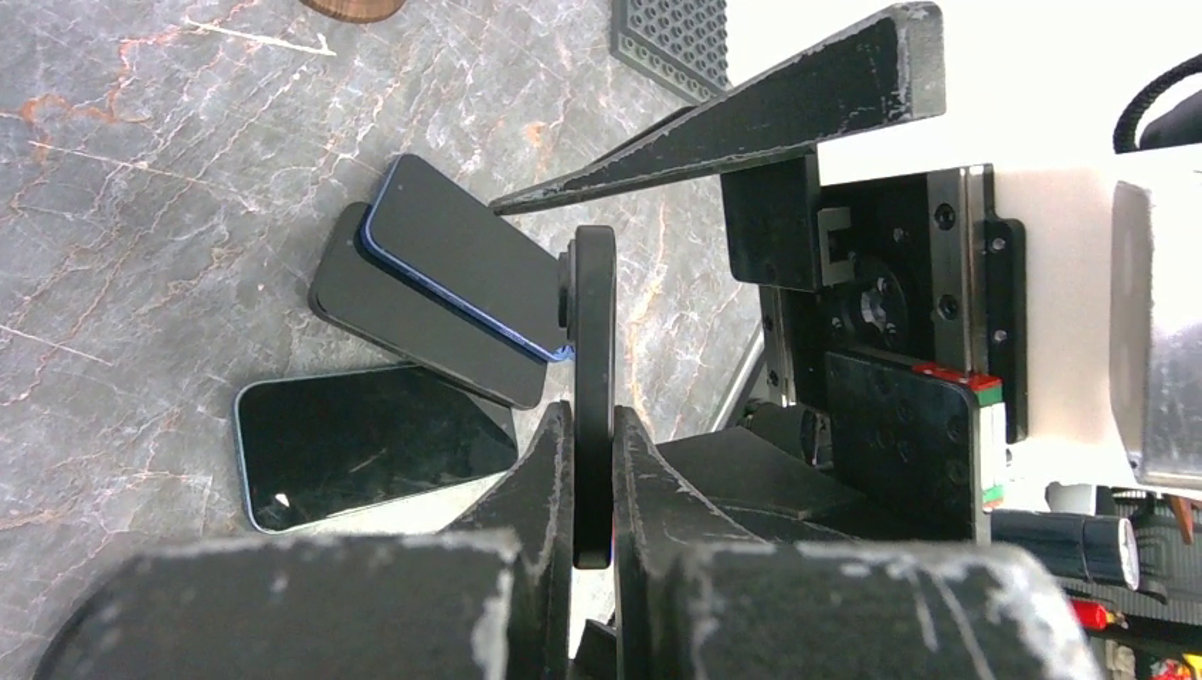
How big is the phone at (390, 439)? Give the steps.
True size: about 14.4 cm
Opposite edges: (240, 461), (512, 422)
Size in the image = sqrt((512 - 240)^2 + (461 - 422)^2) = 275 px
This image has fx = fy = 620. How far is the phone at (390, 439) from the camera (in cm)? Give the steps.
Distance = focal length * true size / size in the image = 620 * 14.4 / 275 = 32.5 cm
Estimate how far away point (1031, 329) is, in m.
0.13
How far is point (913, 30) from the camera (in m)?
0.11
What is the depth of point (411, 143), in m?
0.36
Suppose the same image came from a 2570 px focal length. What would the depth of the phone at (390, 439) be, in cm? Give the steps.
Distance = focal length * true size / size in the image = 2570 * 14.4 / 275 = 134.6 cm
